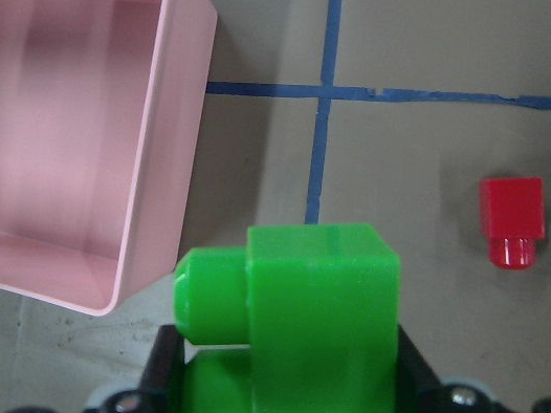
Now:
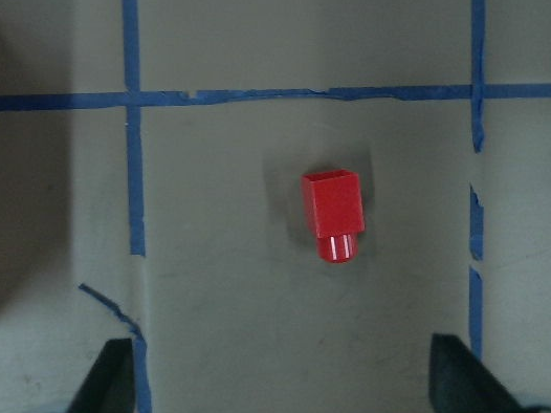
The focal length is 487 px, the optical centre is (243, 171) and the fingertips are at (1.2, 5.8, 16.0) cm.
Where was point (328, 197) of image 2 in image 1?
[506, 198]
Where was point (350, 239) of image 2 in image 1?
[527, 245]
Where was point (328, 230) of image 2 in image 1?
[503, 232]
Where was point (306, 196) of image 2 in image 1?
[482, 198]
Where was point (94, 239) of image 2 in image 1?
[276, 210]
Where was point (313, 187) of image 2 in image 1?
[491, 187]
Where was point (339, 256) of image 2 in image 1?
[513, 262]
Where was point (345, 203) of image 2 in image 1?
[524, 206]
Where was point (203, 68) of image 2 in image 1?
[392, 69]
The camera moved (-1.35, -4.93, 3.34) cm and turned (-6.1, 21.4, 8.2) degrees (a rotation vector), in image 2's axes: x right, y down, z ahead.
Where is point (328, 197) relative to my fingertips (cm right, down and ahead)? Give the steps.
Same point in image 1: (506, 198)
Lens distortion: small
Corrected for the turn = (506, 198) rotated by (6.1, -21.4, -8.2) degrees = (301, 124)
Shift in y = 124 - 197 = -73 px
Pixels from centre = 124 - 171 = -47 px
Depth = (focal length × move down - pixels from centre × move ahead) / shift = (487 × (-4.93) - (-47) × 3.34) / (-73) = (-2400.91 - (-156.98)) / (-73) = -2243.93 / (-73) = 30.7 cm
Right of the camera = (x - centre x) × depth / focal length = (328 - 243) × 30.7 / 487 = 5.4 cm
Down from the camera = (y - centre y) × depth / focal length = (197 - 171) × 30.7 / 487 = 1.6 cm
From the fingertips = (right, down, depth) - fingertips = (5.4, 1.6, 30.7) - (1.2, 5.8, 16.0) = (4.2, -4.2, 14.7) cm
Between the fingers? no
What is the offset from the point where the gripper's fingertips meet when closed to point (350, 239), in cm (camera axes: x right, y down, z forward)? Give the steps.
Same point in image 1: (527, 245)
Lens distortion: small
Corrected for the turn = (527, 245) rotated by (6.1, -21.4, -8.2) degrees = (321, 163)
Shift in y = 163 - 239 = -76 px
Pixels from centre = 163 - 171 = -8 px
Depth = (focal length × move down - pixels from centre × move ahead) / shift = (487 × (-4.93) - (-8) × 3.34) / (-76) = (-2400.91 - (-26.72)) / (-76) = -2374.19 / (-76) = 31.2 cm
Right of the camera = (x - centre x) × depth / focal length = (350 - 243) × 31.2 / 487 = 6.9 cm
Down from the camera = (y - centre y) × depth / focal length = (239 - 171) × 31.2 / 487 = 4.4 cm
From the fingertips = (right, down, depth) - fingertips = (6.9, 4.4, 31.2) - (1.2, 5.8, 16.0) = (5.7, -1.4, 15.2) cm
Between the fingers? no
